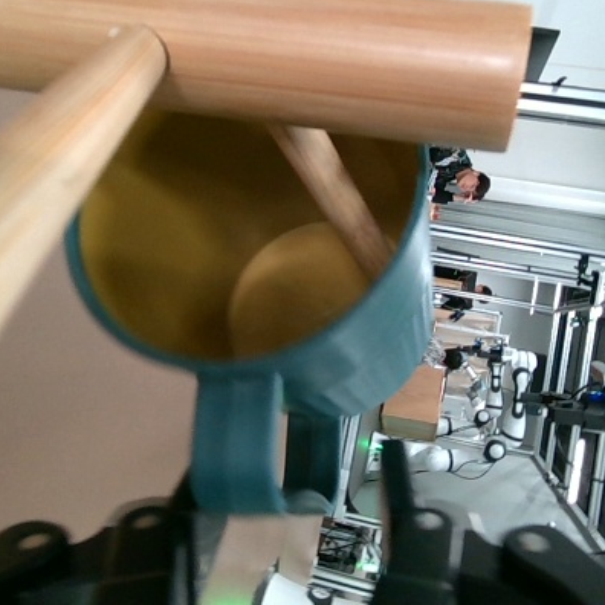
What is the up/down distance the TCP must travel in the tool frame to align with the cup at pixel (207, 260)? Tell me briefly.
About 5.8 cm up.
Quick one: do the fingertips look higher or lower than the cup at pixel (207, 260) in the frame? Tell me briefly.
The fingertips are lower in the frame.
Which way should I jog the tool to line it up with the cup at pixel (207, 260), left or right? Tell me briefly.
Easy: left.
